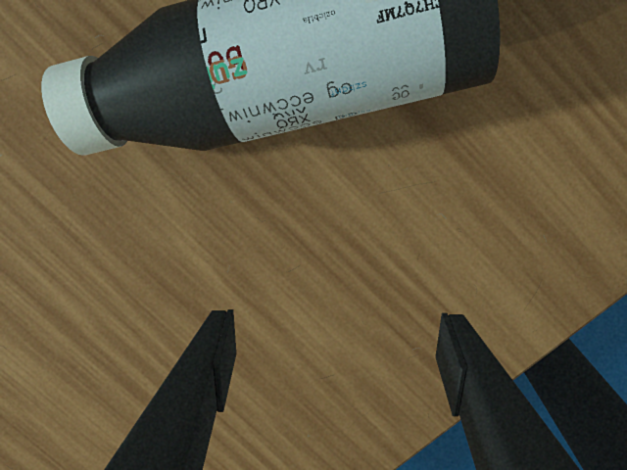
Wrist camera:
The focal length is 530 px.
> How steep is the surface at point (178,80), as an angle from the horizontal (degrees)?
4
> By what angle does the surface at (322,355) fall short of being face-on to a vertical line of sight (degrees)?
0
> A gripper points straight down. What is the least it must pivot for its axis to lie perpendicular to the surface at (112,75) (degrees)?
28
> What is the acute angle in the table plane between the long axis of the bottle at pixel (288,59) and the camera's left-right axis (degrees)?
13
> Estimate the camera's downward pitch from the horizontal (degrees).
74
